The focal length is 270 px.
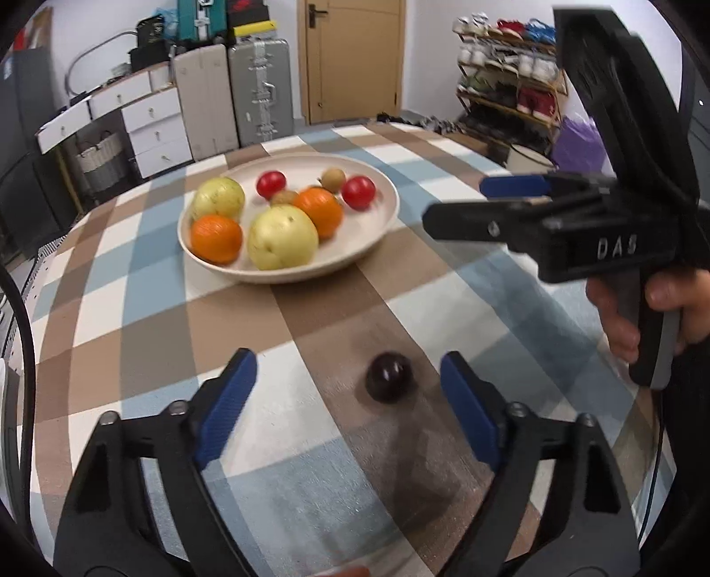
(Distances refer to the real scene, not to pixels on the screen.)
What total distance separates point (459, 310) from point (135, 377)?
0.226 metres

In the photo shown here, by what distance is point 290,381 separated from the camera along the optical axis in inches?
5.53

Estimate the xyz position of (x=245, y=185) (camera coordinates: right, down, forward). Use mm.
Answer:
(-111, -100, 270)

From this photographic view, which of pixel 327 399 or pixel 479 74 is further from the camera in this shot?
pixel 479 74

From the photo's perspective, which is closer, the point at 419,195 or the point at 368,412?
the point at 368,412

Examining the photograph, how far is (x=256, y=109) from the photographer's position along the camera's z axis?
1.278 metres

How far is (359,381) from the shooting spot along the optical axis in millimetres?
142

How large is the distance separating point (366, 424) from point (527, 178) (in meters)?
0.199

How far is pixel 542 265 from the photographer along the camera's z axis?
6.9 centimetres

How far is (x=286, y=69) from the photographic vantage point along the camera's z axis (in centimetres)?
117.3

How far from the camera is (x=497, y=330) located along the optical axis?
0.163m

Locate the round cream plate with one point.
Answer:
(382, 230)

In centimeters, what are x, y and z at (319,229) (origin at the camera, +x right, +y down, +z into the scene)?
(-2.1, -3.5, 19.6)

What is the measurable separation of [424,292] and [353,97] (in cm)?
231.3

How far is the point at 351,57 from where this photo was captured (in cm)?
165.2

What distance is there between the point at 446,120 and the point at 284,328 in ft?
7.284

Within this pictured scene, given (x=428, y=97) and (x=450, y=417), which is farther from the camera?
(x=428, y=97)

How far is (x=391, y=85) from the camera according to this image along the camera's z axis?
1.961 m
